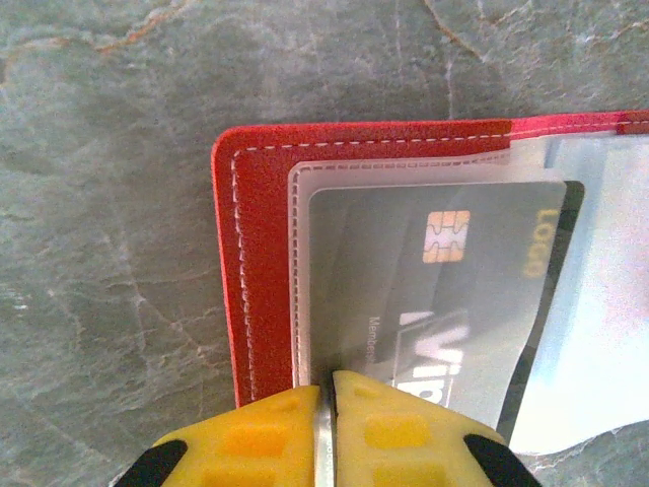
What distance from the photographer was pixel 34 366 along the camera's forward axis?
0.08 metres

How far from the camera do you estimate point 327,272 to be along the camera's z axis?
8.0 centimetres

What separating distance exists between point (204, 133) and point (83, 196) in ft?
0.08

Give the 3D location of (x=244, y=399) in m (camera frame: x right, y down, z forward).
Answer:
(-0.017, 0.035, 0.091)

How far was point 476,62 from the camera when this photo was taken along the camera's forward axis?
0.08 meters

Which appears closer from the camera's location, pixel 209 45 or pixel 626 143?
pixel 209 45

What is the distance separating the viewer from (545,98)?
0.09 meters

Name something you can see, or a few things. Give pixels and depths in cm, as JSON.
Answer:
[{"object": "credit card", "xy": [435, 293], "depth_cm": 8.4}]

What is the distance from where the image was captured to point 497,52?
0.277 feet

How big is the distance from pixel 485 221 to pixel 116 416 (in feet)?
0.28

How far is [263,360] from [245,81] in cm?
5.7

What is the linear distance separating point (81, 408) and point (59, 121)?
5.7 centimetres

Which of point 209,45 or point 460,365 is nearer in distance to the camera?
point 209,45

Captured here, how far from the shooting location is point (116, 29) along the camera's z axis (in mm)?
63

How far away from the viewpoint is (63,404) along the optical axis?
0.262 ft

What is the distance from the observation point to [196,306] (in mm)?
82

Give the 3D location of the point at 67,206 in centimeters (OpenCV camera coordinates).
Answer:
(-4.4, -0.7, 6.8)
